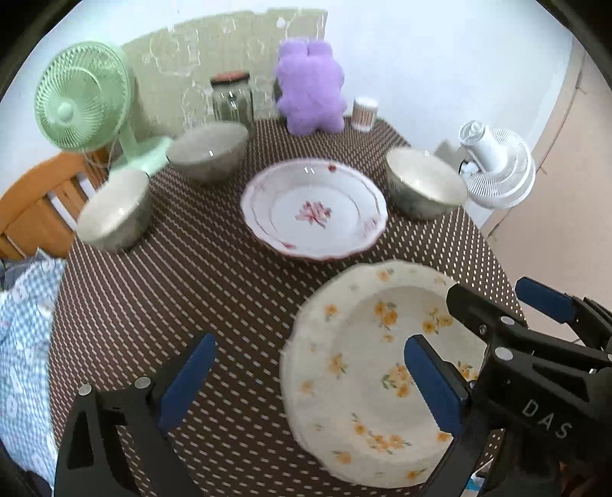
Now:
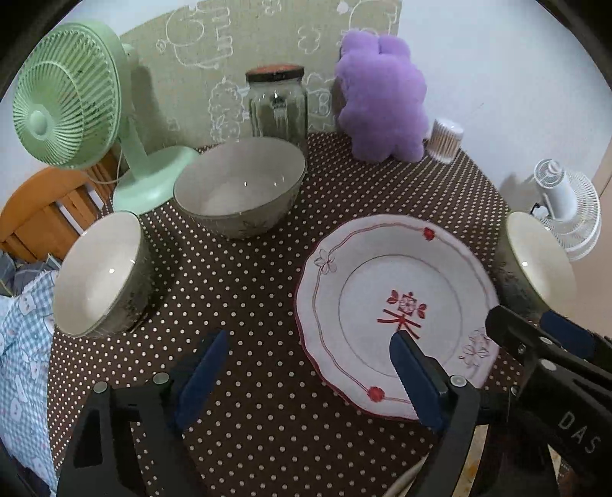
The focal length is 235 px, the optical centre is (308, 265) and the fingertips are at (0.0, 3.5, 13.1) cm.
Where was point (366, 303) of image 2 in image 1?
[288, 208]
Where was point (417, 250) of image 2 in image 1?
[325, 179]
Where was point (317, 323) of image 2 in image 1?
[253, 214]
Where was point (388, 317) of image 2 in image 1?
[302, 215]
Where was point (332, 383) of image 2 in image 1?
[260, 238]
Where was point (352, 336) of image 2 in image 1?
[277, 223]
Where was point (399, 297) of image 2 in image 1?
[311, 204]
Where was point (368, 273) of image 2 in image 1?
[290, 193]
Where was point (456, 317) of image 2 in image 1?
[355, 215]
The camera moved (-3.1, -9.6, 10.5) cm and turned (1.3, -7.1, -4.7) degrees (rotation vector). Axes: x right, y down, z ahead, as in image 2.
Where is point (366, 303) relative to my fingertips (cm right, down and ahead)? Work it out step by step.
Same point in image 1: (288, 208)
Lens distortion: small
Without the rotation = (288, 208) rotated by (-1.3, 7.1, 4.7) degrees = (322, 213)
Shift in y = 213 - 303 = -90 px
Pixels from centre = 213 - 265 = -52 px
Depth = (focal length * move down - pixels from centre * move ahead) / shift = (235 * (-9.6) - (-52) * 10.5) / (-90) = (-2256 - (-546)) / (-90) = -1710 / (-90) = 19.0 cm
Right of the camera = (x - centre x) * depth / focal length = (366 - 308) * 19.0 / 235 = 4.7 cm
Down from the camera = (y - centre y) * depth / focal length = (303 - 265) * 19.0 / 235 = 3.1 cm
Offset = (right, down, depth) - fingertips = (4.7, 3.1, 19.0) - (0.0, 3.5, 13.1) = (4.7, -0.4, 5.9) cm
Between the fingers? no
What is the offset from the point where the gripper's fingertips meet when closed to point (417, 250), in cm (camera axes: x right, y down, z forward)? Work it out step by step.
Same point in image 1: (325, 179)
Lens distortion: too large to triangulate
Depth ~ 20.5 cm
Right of the camera ~ 10.3 cm
Down from the camera ~ -1.4 cm
Offset = (right, down, depth) - fingertips = (10.3, -1.4, 20.5) - (0.0, 3.5, 13.1) = (10.3, -4.9, 7.4) cm
Between the fingers? no
